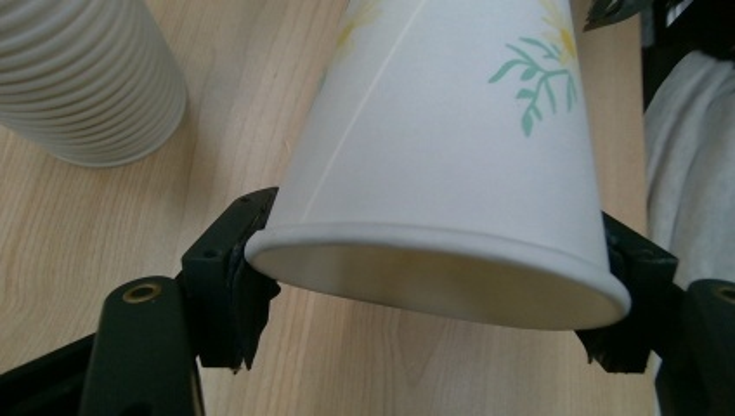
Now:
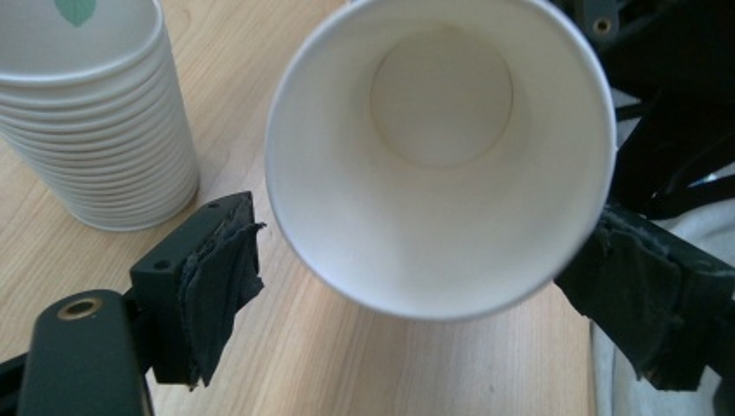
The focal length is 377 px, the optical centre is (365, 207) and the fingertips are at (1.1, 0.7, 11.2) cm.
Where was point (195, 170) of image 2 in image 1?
[179, 79]
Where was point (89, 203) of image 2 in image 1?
[70, 143]
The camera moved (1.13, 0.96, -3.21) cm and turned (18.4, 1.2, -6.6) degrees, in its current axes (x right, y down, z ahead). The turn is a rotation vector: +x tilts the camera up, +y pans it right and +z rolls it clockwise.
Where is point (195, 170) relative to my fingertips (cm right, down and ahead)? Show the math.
Same point in image 1: (179, 79)
Lens distortion: small
Corrected for the turn = (179, 79) rotated by (-18.4, -1.2, 6.6) degrees = (189, 184)
Shift in y = 184 - 170 = 14 px
Pixels from centre = 184 - 207 = -23 px
Depth = (focal length * move down - pixels from centre * move ahead) / shift = (377 * 0.96 - (-23) * (-3.21)) / 14 = (361.92 - 73.83) / 14 = 288.09 / 14 = 20.6 cm
Right of the camera = (x - centre x) * depth / focal length = (195 - 365) * 20.6 / 377 = -9.3 cm
Down from the camera = (y - centre y) * depth / focal length = (170 - 207) * 20.6 / 377 = -2.0 cm
Offset = (right, down, depth) - fingertips = (-9.3, -2.0, 20.6) - (1.1, 0.7, 11.2) = (-10.4, -2.7, 9.4) cm
Between the fingers? no
